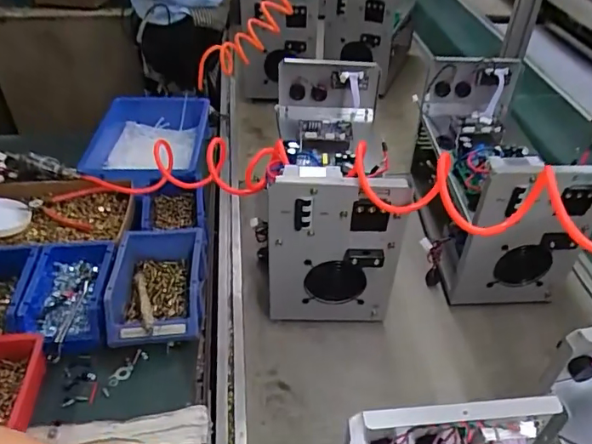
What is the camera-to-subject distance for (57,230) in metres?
0.837

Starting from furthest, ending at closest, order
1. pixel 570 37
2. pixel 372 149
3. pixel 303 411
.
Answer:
pixel 570 37, pixel 372 149, pixel 303 411

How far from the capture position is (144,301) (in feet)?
2.415

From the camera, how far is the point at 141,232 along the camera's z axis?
80.1cm

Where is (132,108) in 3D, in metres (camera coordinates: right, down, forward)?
(-0.364, -0.254, 1.138)

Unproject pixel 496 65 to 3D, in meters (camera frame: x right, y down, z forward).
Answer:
(0.359, -0.280, 0.864)

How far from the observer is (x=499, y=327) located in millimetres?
767

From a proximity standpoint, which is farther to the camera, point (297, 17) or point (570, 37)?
point (570, 37)

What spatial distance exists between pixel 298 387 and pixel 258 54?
2.718ft

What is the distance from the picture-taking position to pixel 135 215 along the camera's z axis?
3.170 ft

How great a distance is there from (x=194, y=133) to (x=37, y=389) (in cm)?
61.5

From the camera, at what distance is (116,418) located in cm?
64.9

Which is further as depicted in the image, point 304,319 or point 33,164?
point 33,164

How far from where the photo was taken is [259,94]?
136.1 cm

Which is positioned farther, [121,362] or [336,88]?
[336,88]

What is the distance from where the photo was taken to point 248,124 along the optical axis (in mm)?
1244

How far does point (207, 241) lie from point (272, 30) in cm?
50.9

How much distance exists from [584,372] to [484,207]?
0.861 feet

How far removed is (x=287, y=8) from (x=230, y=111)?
0.327 m

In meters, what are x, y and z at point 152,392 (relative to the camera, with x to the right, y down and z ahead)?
(-0.189, 0.226, 0.673)

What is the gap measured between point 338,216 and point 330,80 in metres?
0.349

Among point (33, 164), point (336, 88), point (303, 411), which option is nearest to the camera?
point (303, 411)

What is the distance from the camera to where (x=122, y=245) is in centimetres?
77.2
